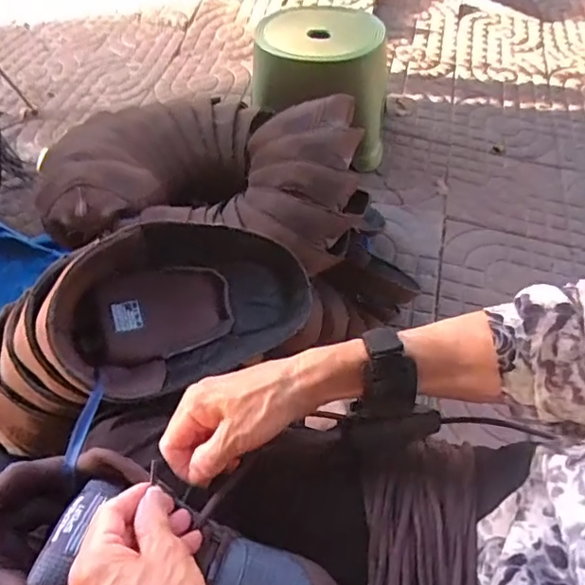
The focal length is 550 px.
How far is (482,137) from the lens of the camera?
134.2cm

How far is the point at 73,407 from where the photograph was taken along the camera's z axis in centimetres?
45.6

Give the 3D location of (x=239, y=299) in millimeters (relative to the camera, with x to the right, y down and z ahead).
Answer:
(-51, 7, 535)

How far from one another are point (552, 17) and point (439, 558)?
194.5cm

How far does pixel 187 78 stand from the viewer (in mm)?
1568

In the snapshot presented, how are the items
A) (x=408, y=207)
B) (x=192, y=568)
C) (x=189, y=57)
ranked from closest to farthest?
(x=192, y=568), (x=408, y=207), (x=189, y=57)

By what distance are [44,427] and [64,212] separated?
27.9cm

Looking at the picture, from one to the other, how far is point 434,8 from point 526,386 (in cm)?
167.5

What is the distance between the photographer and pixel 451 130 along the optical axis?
1340 millimetres

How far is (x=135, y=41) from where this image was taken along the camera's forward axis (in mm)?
1754

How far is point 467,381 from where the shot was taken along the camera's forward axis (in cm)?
36.4

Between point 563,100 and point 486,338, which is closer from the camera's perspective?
point 486,338

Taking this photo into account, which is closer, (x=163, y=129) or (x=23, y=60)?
(x=163, y=129)

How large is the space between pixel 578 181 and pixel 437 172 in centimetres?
32.4

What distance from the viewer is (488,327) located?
0.359 m

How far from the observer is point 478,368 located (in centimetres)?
35.9

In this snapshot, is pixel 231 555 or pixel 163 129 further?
pixel 163 129

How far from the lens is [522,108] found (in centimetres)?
140.7

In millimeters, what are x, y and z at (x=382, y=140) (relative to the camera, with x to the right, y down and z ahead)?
(211, -355, 1279)

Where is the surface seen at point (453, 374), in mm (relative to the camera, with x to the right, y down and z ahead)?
(107, 54, 364)

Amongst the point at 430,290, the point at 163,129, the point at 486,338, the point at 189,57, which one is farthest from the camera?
the point at 189,57

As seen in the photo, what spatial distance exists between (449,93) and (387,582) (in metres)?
1.311

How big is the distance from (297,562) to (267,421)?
4.24 inches
